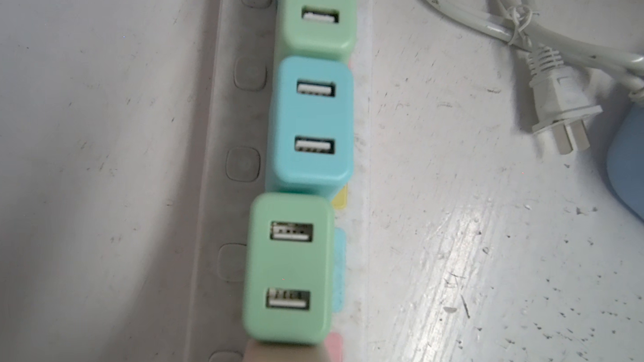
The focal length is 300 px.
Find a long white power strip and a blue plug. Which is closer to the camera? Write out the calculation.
Long white power strip: pixel (236, 146), depth: about 13.8 cm
Blue plug: pixel (310, 135), depth: about 9.3 cm
Depths: 9.3 < 13.8
Answer: blue plug
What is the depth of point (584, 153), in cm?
17.7
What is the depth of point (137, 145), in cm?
16.8
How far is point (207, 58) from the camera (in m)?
0.177
